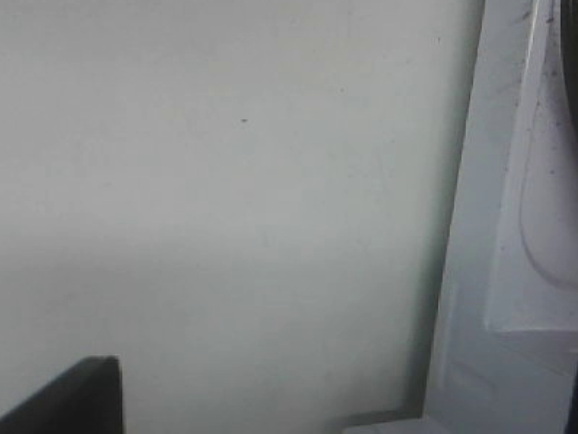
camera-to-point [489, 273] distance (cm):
24.0
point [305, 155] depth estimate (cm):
26.6
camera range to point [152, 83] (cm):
24.3
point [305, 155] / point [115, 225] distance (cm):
7.1
